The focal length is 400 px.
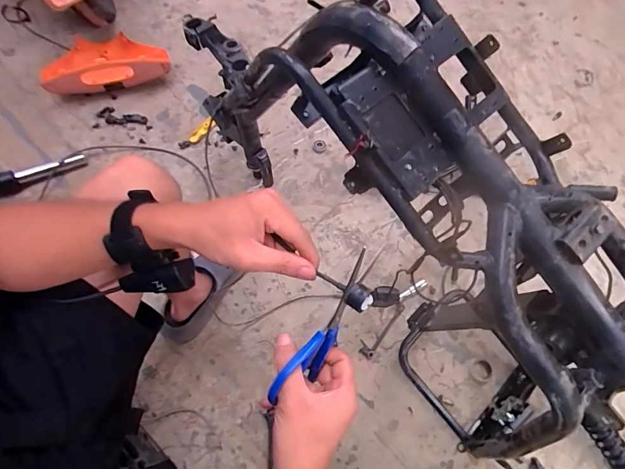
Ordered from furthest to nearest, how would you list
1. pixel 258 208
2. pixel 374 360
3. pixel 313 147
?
pixel 313 147 → pixel 374 360 → pixel 258 208

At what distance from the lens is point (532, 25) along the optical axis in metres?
1.292

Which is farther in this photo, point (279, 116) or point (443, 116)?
point (279, 116)

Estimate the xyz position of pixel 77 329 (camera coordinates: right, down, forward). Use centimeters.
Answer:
(-25.3, 10.2, 42.7)

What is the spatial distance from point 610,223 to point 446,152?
18.8 cm

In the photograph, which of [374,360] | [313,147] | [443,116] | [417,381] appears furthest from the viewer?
[313,147]

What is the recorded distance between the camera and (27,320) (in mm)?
400

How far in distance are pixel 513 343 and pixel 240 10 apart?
3.973 ft

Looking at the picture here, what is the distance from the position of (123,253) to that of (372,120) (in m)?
0.274

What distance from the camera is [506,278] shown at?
0.406m

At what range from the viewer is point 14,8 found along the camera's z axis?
1.070 metres

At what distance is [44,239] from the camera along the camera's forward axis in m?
0.353

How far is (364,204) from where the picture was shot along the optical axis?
37.84 inches

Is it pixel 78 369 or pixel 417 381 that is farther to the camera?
pixel 417 381

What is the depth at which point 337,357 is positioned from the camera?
15.03 inches

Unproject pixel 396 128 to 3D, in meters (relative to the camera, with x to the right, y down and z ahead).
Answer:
(0.088, -0.111, 0.417)

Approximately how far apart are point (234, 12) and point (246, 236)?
1.120m

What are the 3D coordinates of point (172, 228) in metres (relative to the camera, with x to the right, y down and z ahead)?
(-0.122, -0.005, 0.349)

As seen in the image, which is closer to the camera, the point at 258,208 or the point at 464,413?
the point at 258,208

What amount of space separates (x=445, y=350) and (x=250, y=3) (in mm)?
1137

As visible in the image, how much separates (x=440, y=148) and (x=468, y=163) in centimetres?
3.4

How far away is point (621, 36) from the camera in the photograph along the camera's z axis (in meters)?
1.327

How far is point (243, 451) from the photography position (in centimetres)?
75.0
